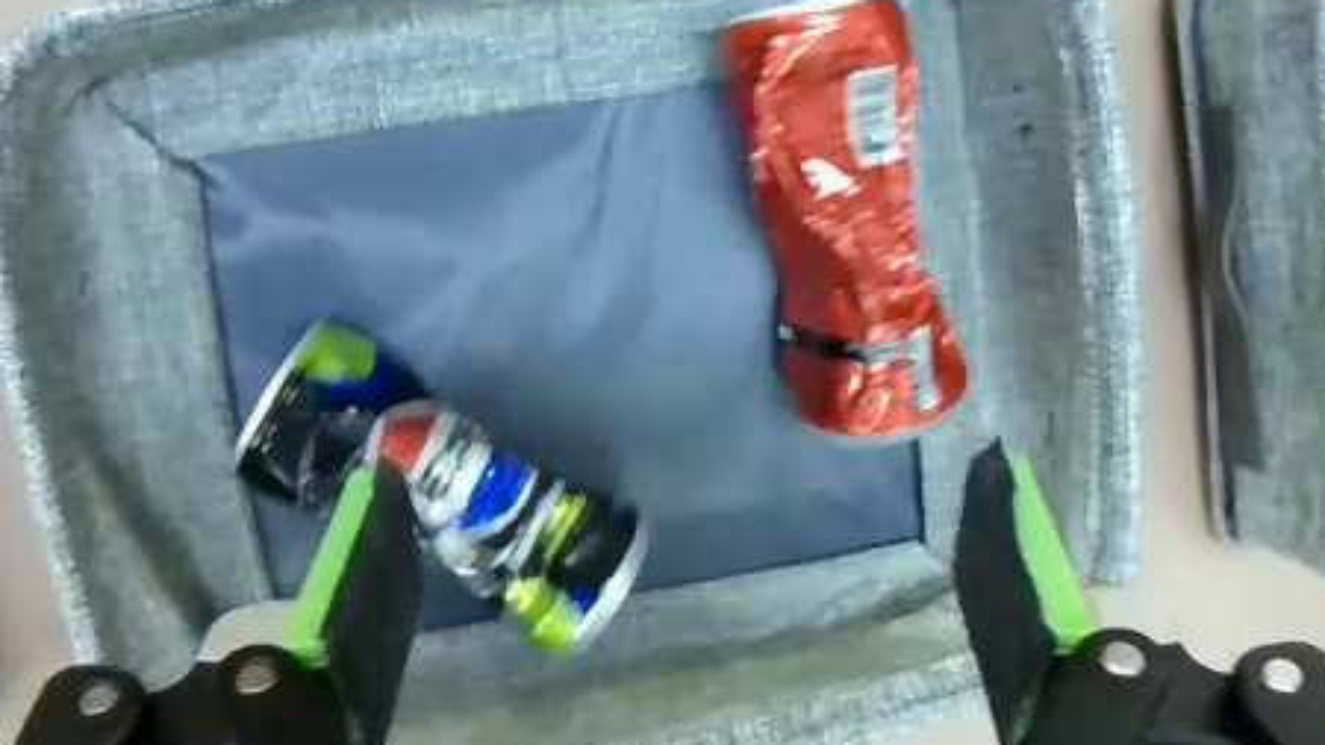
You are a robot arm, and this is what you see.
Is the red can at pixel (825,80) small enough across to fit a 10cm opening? yep
